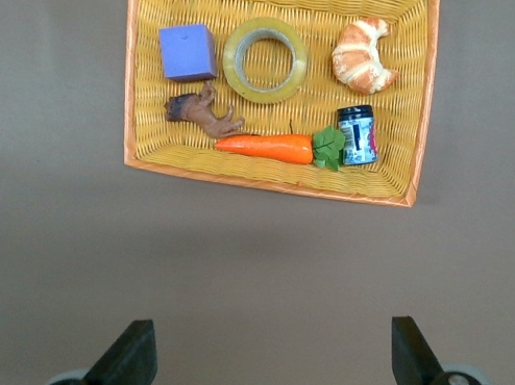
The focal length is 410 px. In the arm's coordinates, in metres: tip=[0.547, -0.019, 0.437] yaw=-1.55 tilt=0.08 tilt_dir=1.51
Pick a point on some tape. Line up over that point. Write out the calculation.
Tape: at (255, 29)
Where the gripper would land: (312, 190)
Offset right in the picture ≈ -0.073 m
Offset up in the picture ≈ 0.215 m
Picture right, in the arm's axes = (cos(yaw), sin(yaw)) = (cos(-1.55), sin(-1.55)) = (0.021, -1.000)
Picture up, in the arm's axes = (-sin(yaw), cos(yaw)) = (1.000, 0.021)
Move = offset right · picture right + offset up · picture up = -0.073 · (0.021, -1.000) + 0.215 · (1.000, 0.021) = (0.213, 0.078) m
New position = tip + move = (0.547, -0.019) + (0.213, 0.078) = (0.760, 0.059) m
Length of the move = √(0.213² + 0.078²) = 0.227 m
Lined up to begin with (within 0.02 m)? 0.227 ≥ 0.02, so no
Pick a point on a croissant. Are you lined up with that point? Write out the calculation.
Croissant: at (356, 60)
Where the gripper would land: (312, 190)
Offset right in the picture ≈ 0.059 m
Offset up in the picture ≈ 0.171 m
Picture right, in the arm's axes = (cos(yaw), sin(yaw)) = (cos(-1.55), sin(-1.55)) = (0.021, -1.000)
Picture up, in the arm's axes = (-sin(yaw), cos(yaw)) = (1.000, 0.021)
Move = offset right · picture right + offset up · picture up = 0.059 · (0.021, -1.000) + 0.171 · (1.000, 0.021) = (0.172, -0.055) m
New position = tip + move = (0.547, -0.019) + (0.172, -0.055) = (0.719, -0.074) m
Length of the move = √(0.172² + (-0.055)²) = 0.181 m
Lined up (within 0.02 m)? 0.181 ≥ 0.02, so no
